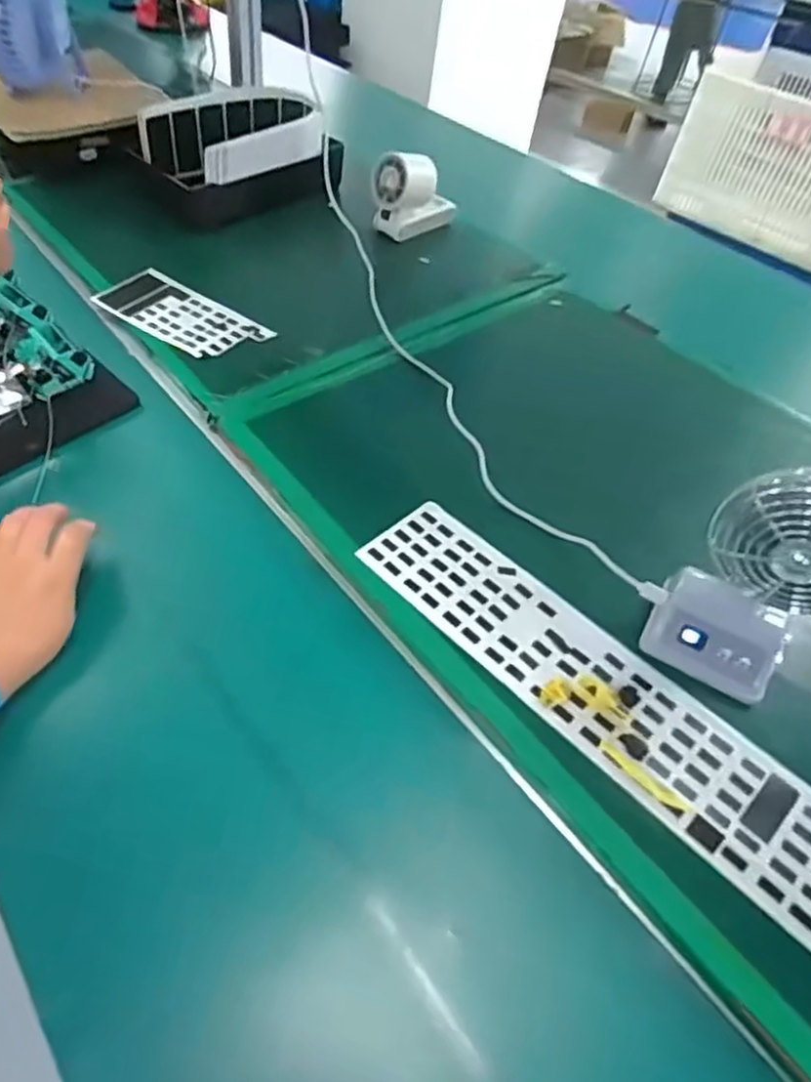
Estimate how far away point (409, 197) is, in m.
0.792
